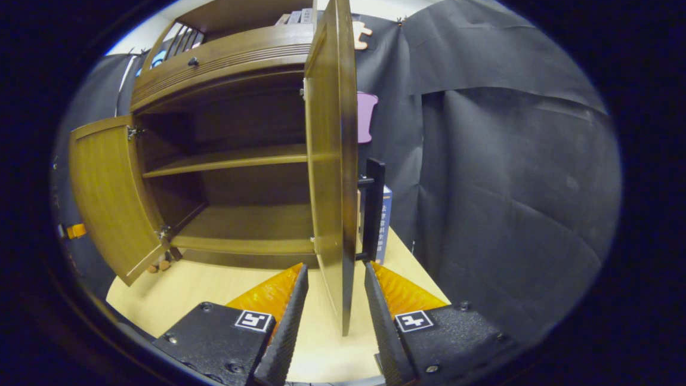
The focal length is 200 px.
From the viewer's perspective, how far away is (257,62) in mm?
242

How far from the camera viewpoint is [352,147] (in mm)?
97

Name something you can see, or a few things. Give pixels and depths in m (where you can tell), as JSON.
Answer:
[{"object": "bare shelf", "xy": [227, 160], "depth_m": 0.322}, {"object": "small knob", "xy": [192, 62]}]

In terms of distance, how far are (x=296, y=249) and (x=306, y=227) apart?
0.340 ft

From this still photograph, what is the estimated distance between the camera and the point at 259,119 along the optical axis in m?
0.537

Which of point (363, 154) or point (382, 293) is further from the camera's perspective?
point (363, 154)

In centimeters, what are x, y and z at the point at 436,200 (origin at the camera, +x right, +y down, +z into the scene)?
(39.9, 3.5, 74.9)

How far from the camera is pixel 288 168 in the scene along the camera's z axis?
2.000 feet

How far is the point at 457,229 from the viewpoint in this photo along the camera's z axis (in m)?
0.584

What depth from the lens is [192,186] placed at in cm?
56.0

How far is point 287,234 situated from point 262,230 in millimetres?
77

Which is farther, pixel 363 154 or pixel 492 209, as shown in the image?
pixel 363 154

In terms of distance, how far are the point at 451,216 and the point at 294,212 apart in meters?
0.549

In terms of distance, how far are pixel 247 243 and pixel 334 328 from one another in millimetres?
299

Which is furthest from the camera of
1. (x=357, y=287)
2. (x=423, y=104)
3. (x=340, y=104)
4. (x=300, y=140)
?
(x=423, y=104)

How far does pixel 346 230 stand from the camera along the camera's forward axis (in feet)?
0.382

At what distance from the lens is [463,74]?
421mm

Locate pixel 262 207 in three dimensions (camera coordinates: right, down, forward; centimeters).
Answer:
(-27.9, 5.7, 62.8)
